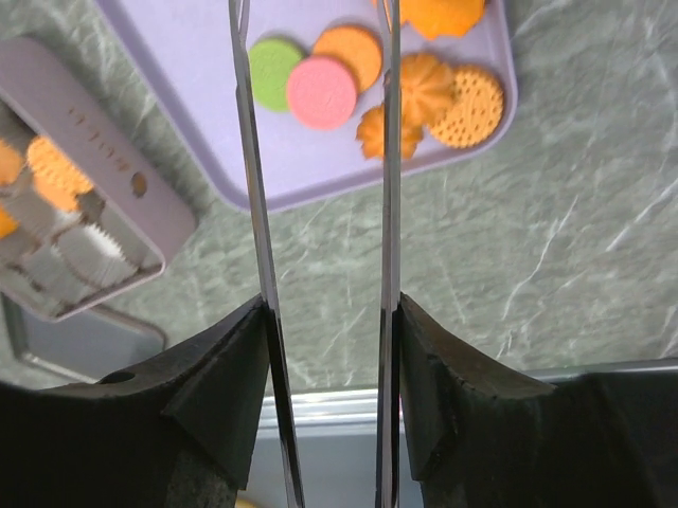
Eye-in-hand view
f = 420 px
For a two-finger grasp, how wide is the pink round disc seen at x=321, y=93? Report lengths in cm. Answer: 4.3 centimetres
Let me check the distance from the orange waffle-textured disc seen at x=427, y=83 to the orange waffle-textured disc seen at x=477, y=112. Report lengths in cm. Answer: 3.7 centimetres
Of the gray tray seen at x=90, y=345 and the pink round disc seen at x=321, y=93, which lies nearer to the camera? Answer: the pink round disc
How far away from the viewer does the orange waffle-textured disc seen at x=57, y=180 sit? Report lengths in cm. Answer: 29.9 centimetres
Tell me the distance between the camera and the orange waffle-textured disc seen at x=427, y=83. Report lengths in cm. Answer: 23.9 centimetres
